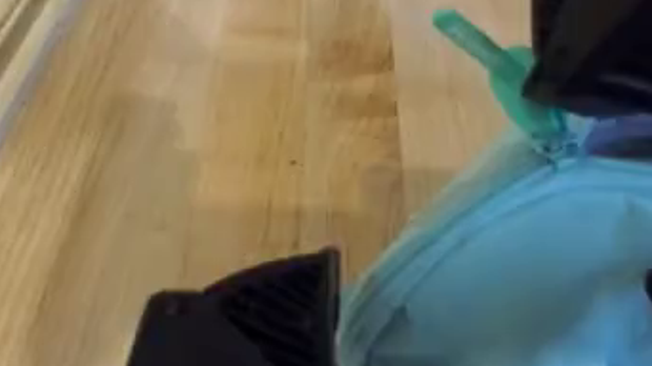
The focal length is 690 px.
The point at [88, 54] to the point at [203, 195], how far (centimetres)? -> 11.1
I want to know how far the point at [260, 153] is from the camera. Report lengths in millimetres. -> 320
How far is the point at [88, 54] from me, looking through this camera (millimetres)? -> 355
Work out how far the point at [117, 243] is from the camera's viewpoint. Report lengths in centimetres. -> 28.1
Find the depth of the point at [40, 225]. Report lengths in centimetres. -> 28.3
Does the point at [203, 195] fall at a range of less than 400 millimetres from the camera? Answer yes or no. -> yes
